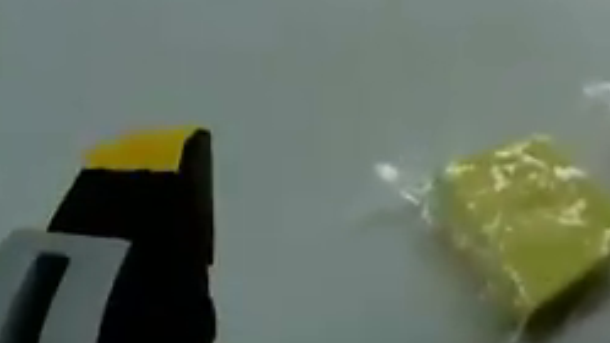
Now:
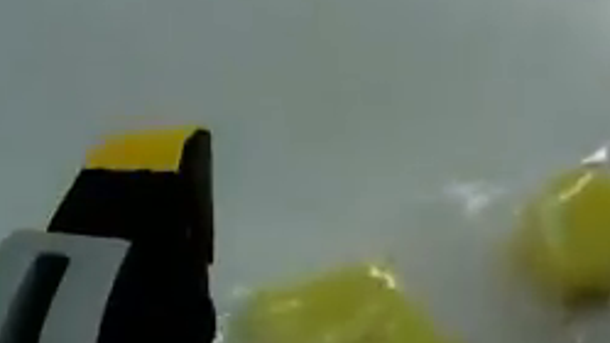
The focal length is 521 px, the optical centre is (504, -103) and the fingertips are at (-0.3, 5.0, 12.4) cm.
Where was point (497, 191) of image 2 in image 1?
out of view
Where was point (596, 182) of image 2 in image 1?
out of view
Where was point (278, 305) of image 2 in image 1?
[467, 169]
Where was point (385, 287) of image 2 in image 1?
[552, 151]
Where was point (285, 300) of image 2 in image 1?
[472, 165]
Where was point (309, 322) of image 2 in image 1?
[494, 180]
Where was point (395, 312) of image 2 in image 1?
[564, 168]
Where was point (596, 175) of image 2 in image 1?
out of view
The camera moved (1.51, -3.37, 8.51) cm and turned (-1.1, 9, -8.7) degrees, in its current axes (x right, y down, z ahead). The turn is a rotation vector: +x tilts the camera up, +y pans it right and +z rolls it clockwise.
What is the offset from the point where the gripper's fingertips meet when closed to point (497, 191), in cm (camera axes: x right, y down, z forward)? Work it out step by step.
In image 1: out of view, so can't triangulate
Depth ≈ 29.3 cm
Right of the camera ≈ -0.4 cm
Down from the camera ≈ 18.7 cm
Offset = (right, down, depth) − fingertips = (-0.4, 18.7, 29.3) − (-0.3, 5.0, 12.4) = (-0.1, 13.7, 16.9) cm
Would closing now pinch that exact spot? no
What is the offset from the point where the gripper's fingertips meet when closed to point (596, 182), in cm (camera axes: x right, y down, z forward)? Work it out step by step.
In image 1: out of view, so can't triangulate
Depth ≈ 28.1 cm
Right of the camera ≈ 5.7 cm
Down from the camera ≈ 17.4 cm
Offset = (right, down, depth) − fingertips = (5.7, 17.4, 28.1) − (-0.3, 5.0, 12.4) = (6.0, 12.4, 15.7) cm
Would closing now pinch that exact spot? no
